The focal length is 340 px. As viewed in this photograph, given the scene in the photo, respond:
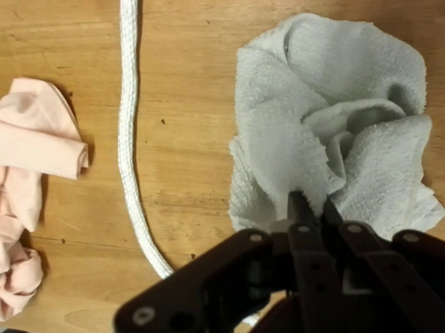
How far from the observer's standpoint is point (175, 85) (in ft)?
0.991

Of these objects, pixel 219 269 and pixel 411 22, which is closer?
pixel 219 269

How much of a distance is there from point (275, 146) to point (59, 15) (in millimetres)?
248

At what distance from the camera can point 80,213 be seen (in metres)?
0.379

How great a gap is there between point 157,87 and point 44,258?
25.9 centimetres

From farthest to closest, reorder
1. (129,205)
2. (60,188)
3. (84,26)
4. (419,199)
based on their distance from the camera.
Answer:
(60,188)
(129,205)
(84,26)
(419,199)

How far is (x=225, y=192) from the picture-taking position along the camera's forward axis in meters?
0.324

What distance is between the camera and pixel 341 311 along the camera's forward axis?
0.249 ft

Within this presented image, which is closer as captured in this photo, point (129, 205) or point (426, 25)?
point (426, 25)

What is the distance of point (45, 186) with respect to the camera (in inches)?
14.89

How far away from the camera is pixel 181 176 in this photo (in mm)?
331

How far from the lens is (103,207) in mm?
368

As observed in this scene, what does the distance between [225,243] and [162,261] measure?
0.867 ft

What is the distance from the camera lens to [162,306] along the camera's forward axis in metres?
0.089

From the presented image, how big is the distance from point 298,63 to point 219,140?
9.7cm

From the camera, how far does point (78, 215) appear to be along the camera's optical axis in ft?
1.251

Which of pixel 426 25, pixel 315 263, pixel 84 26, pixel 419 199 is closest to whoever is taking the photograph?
pixel 315 263

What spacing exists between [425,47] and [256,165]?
6.73 inches

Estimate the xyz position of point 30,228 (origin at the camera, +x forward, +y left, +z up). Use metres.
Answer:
(0.384, 0.206, -0.067)

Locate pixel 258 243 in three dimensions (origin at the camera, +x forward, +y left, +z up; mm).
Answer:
(117, -12, -27)

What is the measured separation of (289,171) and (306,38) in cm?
13.5

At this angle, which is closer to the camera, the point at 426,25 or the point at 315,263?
the point at 315,263

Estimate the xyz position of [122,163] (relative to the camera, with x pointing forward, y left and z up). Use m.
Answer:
(0.333, 0.094, 0.002)
